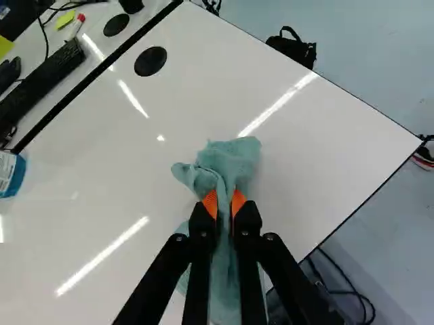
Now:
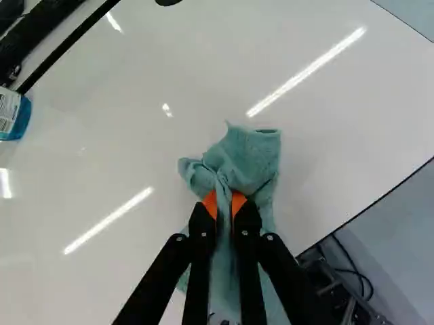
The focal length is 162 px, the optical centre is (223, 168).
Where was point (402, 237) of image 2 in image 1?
[395, 252]
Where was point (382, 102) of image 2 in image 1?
[318, 155]
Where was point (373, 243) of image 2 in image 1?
[368, 261]
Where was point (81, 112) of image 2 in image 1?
[71, 171]
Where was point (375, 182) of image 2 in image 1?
[319, 226]
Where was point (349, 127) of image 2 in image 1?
[294, 178]
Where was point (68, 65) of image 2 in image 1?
[60, 127]
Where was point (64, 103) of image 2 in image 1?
[55, 162]
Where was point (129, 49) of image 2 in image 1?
[113, 114]
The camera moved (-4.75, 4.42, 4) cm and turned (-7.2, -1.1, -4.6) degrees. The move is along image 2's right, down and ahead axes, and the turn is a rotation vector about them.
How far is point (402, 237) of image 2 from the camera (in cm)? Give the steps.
Same point in image 1: (395, 252)
Lens distortion: too large to triangulate
Depth by eye ≈ 76.6 cm
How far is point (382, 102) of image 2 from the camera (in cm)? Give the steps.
Same point in image 1: (318, 155)
Lens distortion: small
With the camera's turn undone = (318, 155) rotated by (7.2, 1.1, 4.6) degrees = (325, 142)
Shift in x = 325 − 382 = -57 px
Pixels from centre = 325 − 223 = 102 px
Depth = (focal length × move right − pixels from centre × move ahead) ÷ shift = (162 × (-4.75) − 102 × 4) ÷ (-57) = (-769.5 − 408) ÷ (-57) = -1177.5 ÷ (-57) = 20.7 cm
